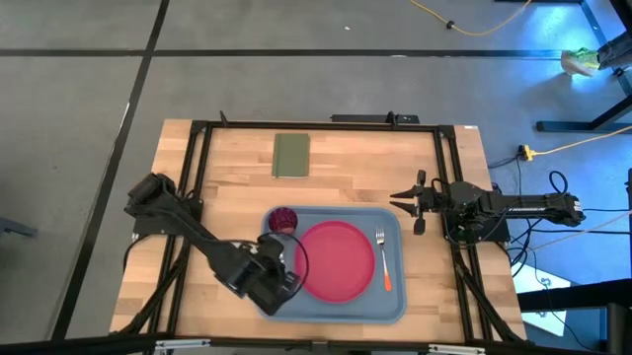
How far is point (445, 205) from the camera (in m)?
0.875
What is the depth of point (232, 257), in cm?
62.6
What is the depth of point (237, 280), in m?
0.622
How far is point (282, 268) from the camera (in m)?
0.783
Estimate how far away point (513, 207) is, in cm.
84.3
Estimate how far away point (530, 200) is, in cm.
84.2
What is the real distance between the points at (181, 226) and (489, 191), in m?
0.785
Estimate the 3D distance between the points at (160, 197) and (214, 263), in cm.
19.8
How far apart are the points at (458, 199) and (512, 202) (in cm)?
17.7
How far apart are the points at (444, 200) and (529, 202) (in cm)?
21.7
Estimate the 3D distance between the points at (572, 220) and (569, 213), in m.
0.027
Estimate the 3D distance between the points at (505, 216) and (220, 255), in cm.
78.8
